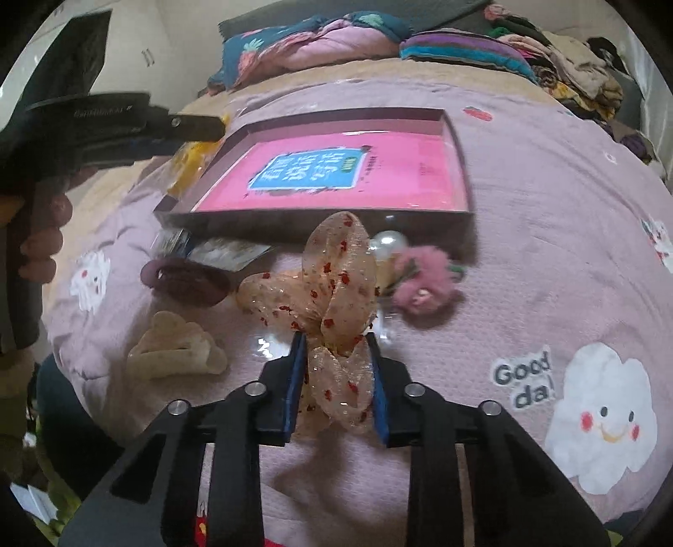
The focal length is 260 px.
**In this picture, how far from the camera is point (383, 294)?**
155 millimetres

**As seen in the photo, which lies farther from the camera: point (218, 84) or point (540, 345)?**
Point (218, 84)

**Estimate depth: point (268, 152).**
333 millimetres

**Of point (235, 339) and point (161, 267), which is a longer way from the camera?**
Point (161, 267)

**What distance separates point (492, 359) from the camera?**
123 millimetres

